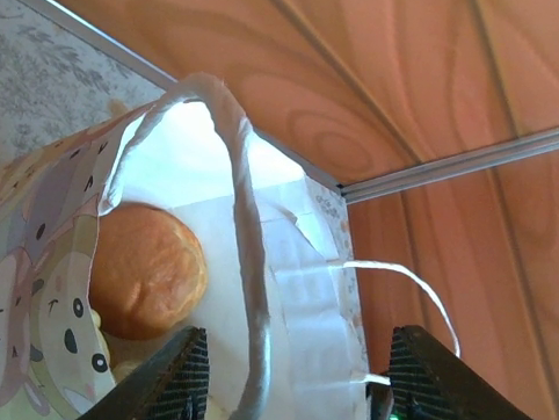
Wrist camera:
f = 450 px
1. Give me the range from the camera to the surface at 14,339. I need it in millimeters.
about 154 mm
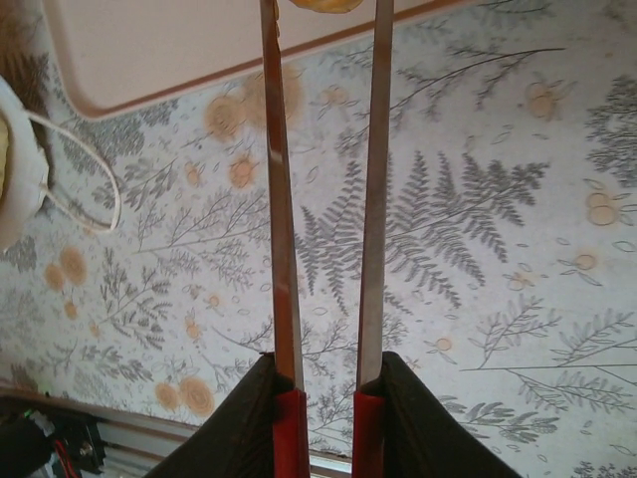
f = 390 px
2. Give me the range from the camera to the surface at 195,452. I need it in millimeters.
about 54 mm
